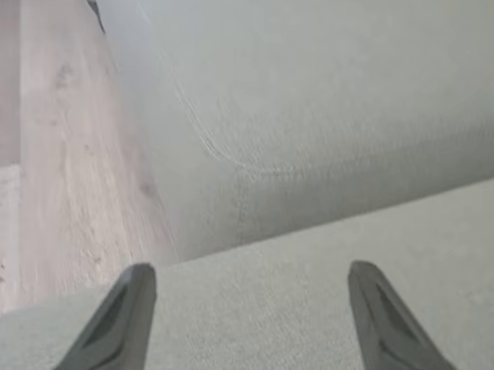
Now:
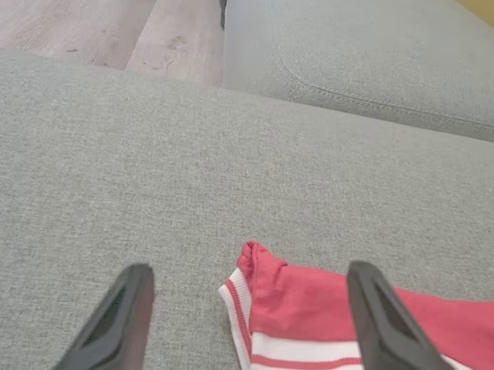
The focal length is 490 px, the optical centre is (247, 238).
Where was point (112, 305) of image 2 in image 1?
on the gripper
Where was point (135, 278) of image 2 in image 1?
on the gripper
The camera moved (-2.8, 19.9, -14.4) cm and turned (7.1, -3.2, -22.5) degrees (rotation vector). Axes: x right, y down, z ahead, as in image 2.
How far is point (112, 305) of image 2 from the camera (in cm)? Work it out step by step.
Match in image 1: it moves with the camera, so can't triangulate
Depth ≈ 9.2 cm
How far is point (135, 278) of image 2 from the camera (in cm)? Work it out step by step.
Match in image 1: it moves with the camera, so can't triangulate
Depth ≈ 9.8 cm
